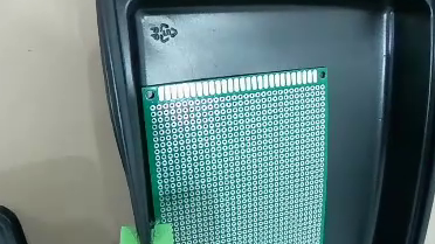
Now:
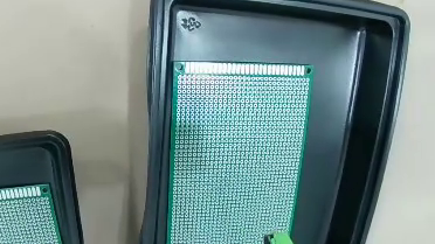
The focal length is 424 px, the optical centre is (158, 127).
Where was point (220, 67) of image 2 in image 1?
[205, 86]
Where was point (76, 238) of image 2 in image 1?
out of view
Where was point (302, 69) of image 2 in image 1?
[314, 74]
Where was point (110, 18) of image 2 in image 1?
[50, 41]
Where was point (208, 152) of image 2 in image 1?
[206, 196]
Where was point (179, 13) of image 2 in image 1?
[145, 20]
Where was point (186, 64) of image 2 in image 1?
[159, 89]
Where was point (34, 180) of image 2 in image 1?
out of view
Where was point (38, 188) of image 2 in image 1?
out of view
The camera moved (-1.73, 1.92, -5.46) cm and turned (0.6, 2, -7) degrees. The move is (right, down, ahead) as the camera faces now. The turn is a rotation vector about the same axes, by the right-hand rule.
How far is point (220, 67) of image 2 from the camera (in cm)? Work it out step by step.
Match in image 1: (205, 86)
Lens distortion: small
Without the rotation = (205, 86) rotated by (-0.6, -2, 7) degrees = (194, 96)
Parallax in y = 96 - 67 = 29 px
Pixels from centre = 96 - 127 = -31 px
Depth = (focal length · move down - pixels from centre · move ahead) / parallax = (424 · 1.92 - (-31) · (-5.46)) / 29 = (814.08 - 169.26) / 29 = 644.82 / 29 = 22.2 cm
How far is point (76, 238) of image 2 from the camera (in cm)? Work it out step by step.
Match in image 1: out of view, so can't triangulate
Estimated depth ≈ 20.4 cm
